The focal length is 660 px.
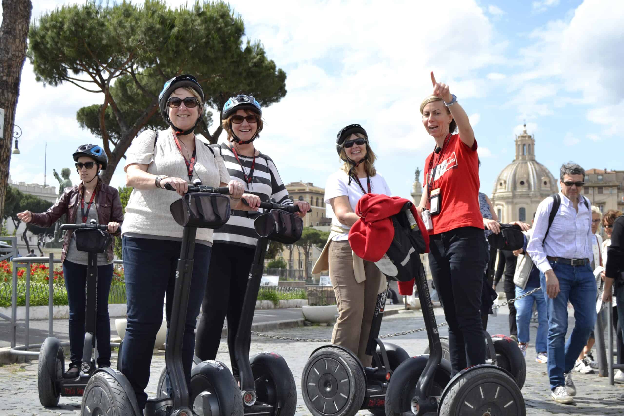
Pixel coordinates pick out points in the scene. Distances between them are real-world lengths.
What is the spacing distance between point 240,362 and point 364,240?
0.89 m

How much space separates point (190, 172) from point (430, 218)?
1333 mm

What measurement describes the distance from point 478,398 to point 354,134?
2.08 metres

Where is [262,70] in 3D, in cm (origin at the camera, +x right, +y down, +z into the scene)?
(-158, -442, 2128)

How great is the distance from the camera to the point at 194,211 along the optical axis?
9.06ft

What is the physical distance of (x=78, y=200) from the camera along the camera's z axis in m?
5.16

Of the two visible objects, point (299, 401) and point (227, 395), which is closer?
point (227, 395)

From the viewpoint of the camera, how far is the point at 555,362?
5012 mm

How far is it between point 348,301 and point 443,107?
4.56 ft

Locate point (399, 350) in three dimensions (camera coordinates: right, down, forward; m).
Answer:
(0.56, 0.91, 4.23)

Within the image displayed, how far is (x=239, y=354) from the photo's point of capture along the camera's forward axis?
341cm

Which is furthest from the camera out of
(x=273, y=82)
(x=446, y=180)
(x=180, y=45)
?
(x=273, y=82)

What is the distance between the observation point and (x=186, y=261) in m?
2.89

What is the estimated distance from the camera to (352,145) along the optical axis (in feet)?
14.8

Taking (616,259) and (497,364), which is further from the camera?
(616,259)

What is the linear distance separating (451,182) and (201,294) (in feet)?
4.79

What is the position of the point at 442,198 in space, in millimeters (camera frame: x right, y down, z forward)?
(714, -53, 3627)

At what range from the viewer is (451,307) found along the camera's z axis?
3564 millimetres

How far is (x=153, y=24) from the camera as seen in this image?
18547 millimetres

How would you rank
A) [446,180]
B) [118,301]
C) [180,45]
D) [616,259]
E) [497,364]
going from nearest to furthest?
[446,180], [497,364], [616,259], [118,301], [180,45]

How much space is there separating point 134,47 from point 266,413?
17032 mm

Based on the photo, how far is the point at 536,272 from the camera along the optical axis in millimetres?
7465

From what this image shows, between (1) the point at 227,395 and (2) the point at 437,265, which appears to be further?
(2) the point at 437,265
